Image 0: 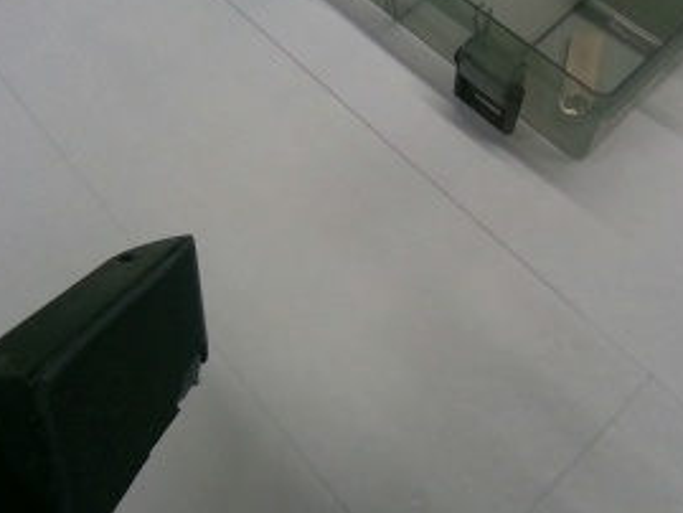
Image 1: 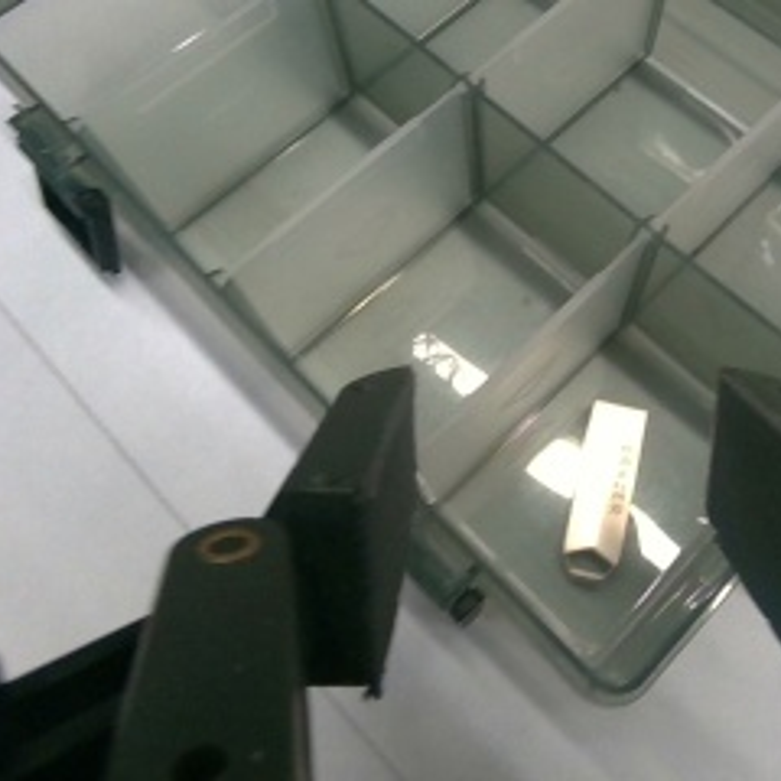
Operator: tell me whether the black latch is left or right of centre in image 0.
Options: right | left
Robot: right
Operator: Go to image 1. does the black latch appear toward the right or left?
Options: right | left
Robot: left
